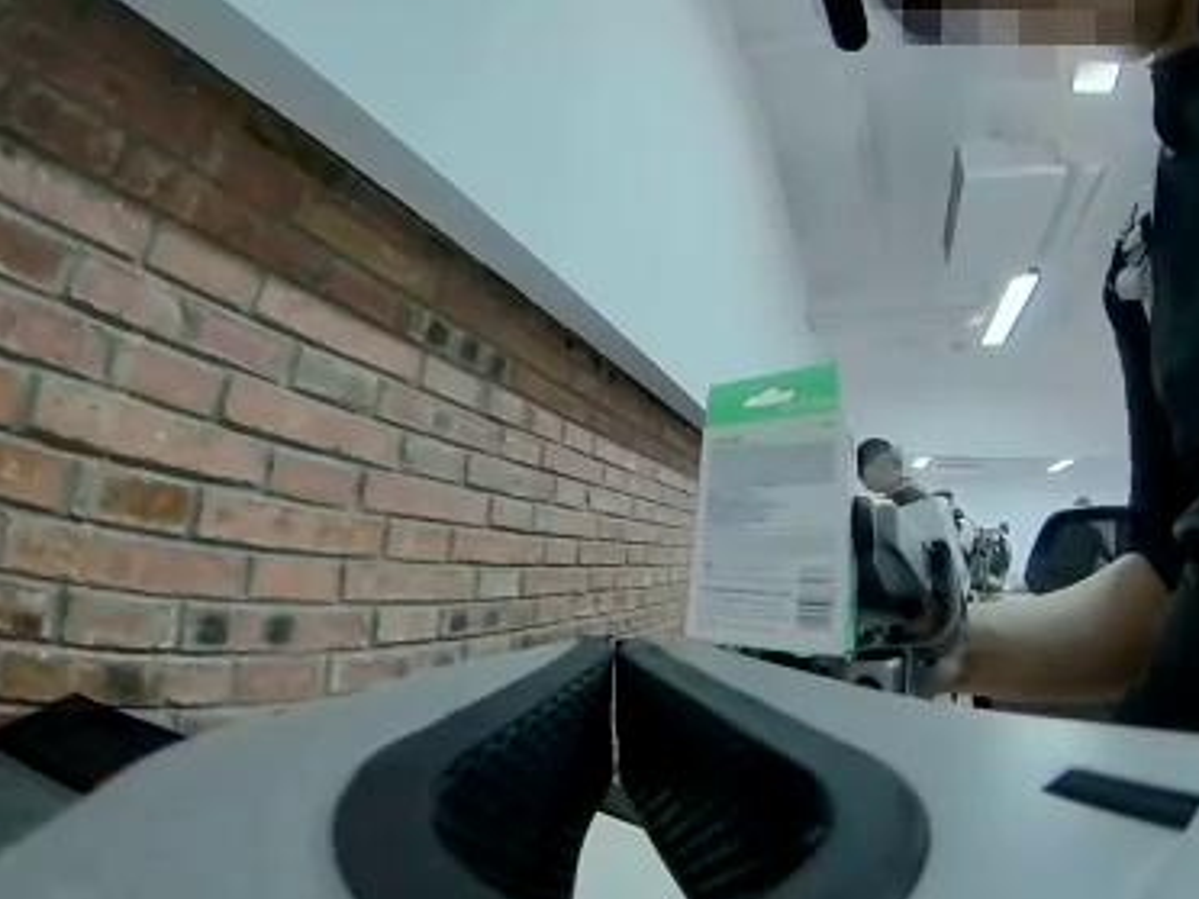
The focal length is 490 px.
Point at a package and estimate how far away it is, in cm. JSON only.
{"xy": [771, 584], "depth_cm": 19.0}
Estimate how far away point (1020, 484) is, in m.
4.215
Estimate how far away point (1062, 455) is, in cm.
398.7
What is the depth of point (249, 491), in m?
0.444
